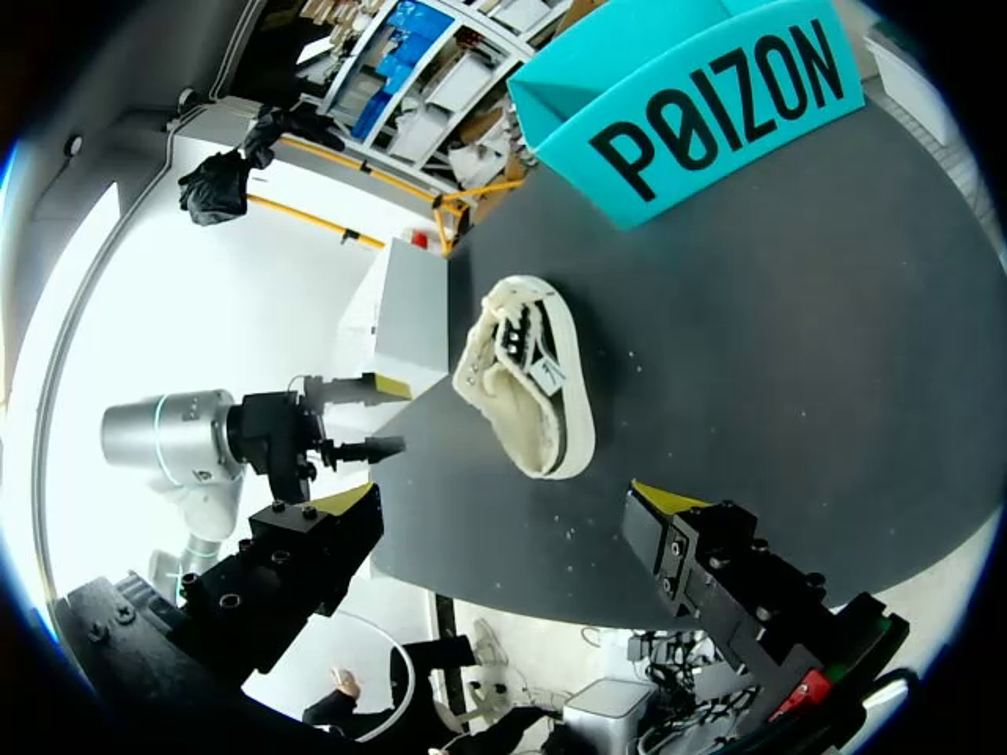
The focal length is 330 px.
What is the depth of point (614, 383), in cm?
31.8
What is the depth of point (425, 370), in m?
0.560
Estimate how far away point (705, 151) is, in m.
0.223
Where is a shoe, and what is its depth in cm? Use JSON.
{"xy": [527, 379], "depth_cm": 29.8}
